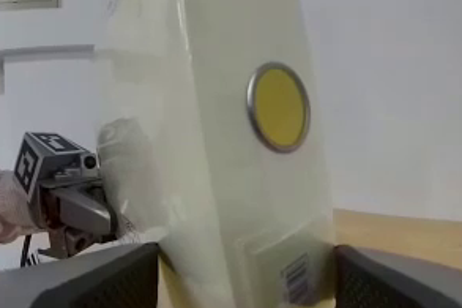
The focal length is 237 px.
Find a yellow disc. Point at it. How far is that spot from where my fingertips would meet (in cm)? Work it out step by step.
Where the fingertips would meet: at (233, 235), depth ≈ 10.7 cm
Yellow disc: at (281, 106), depth ≈ 9.2 cm
Ahead = object depth - fingertip depth = 9.2 - 10.7 = -1.5 cm
Right of the fingertips ≈ 2.0 cm
Down from the fingertips ≈ -5.9 cm
Straight-line distance = √(ahead² + right² + down²) = √((-1.5)² + 2.0² + (-5.9)²) = 6.4 cm
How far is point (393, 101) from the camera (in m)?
0.433
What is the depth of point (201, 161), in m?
0.077
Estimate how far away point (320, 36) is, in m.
0.518
